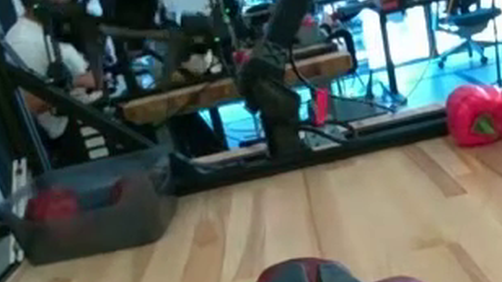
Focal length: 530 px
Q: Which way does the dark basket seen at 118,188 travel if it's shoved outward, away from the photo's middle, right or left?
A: Left
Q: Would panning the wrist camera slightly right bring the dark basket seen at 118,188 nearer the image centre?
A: No
